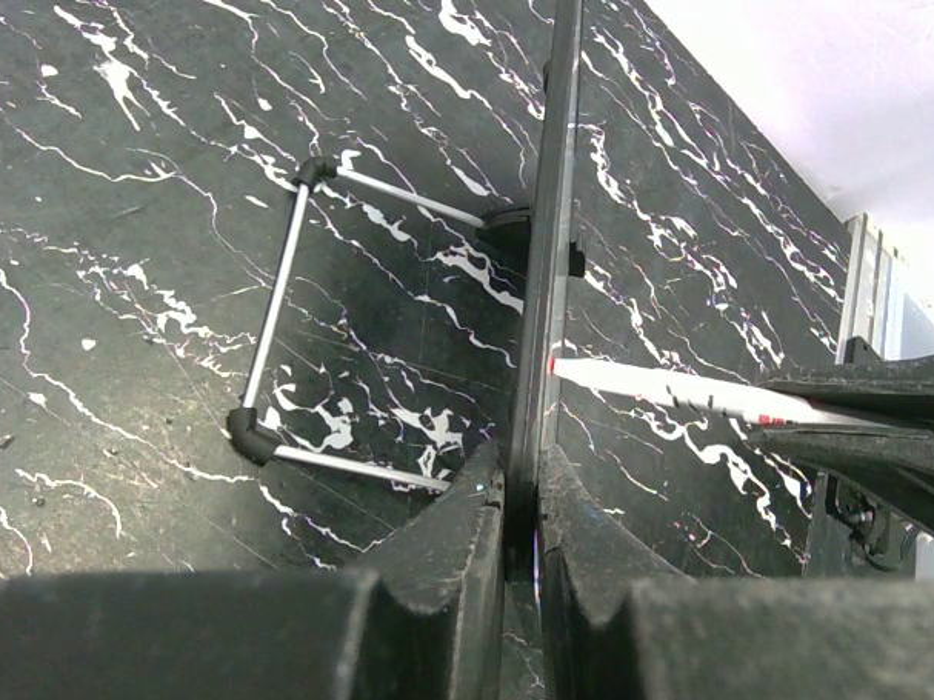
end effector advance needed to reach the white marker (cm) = 3.4
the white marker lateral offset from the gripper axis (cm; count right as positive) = 6.5
